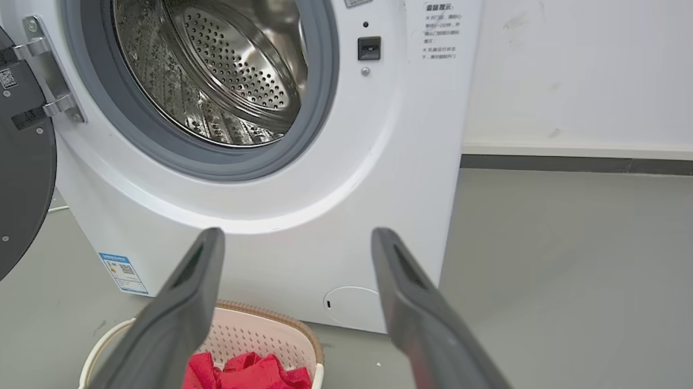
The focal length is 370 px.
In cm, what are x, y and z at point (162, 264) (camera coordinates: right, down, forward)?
(-32.8, 12.4, 62.3)

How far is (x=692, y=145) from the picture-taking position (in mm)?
1001

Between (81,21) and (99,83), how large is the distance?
7.7 centimetres

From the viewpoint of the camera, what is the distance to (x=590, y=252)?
2.719 feet

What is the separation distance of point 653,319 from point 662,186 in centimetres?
45.1

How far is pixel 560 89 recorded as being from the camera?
964mm

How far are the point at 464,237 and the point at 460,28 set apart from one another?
1.980ft

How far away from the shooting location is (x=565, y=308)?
0.72 m

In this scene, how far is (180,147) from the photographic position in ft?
1.73

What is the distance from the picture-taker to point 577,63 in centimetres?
92.9

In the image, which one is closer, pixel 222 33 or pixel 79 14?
pixel 79 14

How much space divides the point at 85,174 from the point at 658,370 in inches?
36.97

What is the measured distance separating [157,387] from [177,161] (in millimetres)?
504

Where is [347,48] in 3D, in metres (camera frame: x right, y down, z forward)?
(-0.002, -0.148, 0.395)

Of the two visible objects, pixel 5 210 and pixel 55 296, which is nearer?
pixel 5 210

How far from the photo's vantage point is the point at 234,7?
0.74 m

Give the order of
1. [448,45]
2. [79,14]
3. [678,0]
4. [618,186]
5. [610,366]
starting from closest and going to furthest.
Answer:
[448,45] < [79,14] < [610,366] < [678,0] < [618,186]

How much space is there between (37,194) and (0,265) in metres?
0.11

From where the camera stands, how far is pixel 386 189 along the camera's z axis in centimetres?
45.9

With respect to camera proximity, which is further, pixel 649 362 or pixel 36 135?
pixel 649 362

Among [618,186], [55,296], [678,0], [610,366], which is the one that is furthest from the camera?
[618,186]

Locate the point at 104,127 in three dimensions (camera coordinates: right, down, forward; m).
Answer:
(-0.346, -0.099, 0.497)

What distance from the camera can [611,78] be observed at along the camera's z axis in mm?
937
